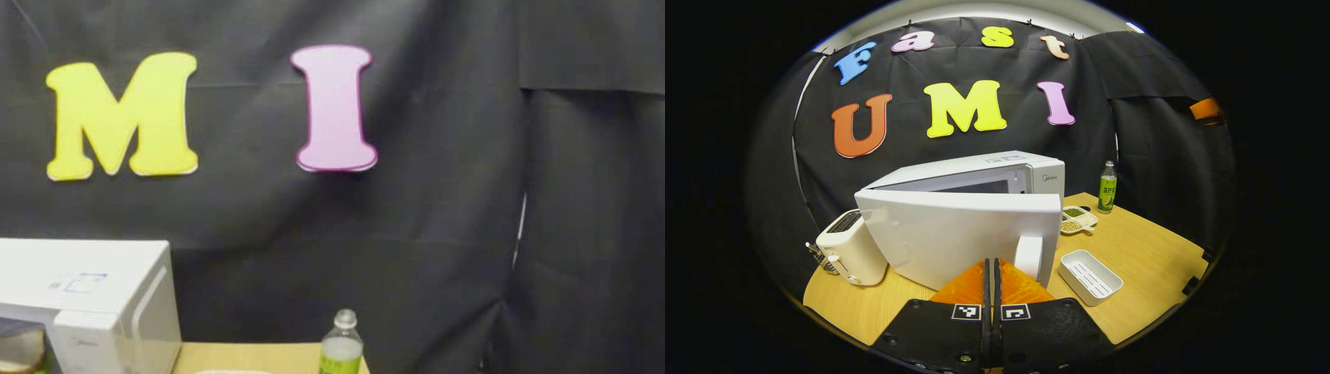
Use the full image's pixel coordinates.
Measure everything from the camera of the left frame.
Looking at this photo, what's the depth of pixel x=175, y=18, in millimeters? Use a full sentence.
In camera coordinates, pixel x=175, y=18 has a depth of 758 millimeters.

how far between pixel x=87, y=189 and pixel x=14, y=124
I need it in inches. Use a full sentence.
Between pixel x=87, y=189 and pixel x=14, y=124, the distance is 10.8 inches.

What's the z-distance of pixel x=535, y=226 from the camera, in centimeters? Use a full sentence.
The range from the camera to pixel x=535, y=226 is 83.3 centimeters.

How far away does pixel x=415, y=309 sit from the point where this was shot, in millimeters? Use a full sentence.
The estimated depth of pixel x=415, y=309 from the camera is 897 millimeters.

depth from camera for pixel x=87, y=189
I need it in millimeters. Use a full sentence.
The distance between the lens and pixel x=87, y=189 is 755 millimeters.

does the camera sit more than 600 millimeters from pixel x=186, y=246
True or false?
true

